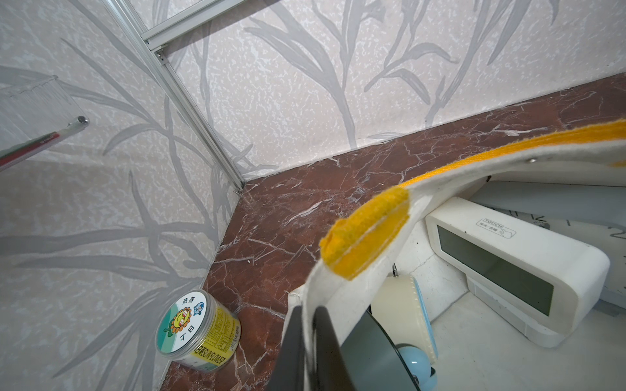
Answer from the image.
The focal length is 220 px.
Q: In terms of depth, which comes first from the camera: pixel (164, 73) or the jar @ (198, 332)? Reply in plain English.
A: Of the two, pixel (164, 73) and the jar @ (198, 332), the one nearest the camera is the jar @ (198, 332).
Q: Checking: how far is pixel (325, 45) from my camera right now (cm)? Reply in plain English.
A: Along the camera's viewing axis, pixel (325, 45) is 49.8 centimetres out.
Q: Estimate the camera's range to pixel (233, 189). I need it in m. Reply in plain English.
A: The distance between the lens and pixel (233, 189) is 0.722 metres.
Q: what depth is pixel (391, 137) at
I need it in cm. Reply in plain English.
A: Looking through the camera, pixel (391, 137) is about 60.7 centimetres away.
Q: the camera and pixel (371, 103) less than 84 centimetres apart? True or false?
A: true
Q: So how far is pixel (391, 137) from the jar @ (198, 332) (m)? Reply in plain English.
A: The direct distance between pixel (391, 137) and the jar @ (198, 332) works out to 0.583 metres.
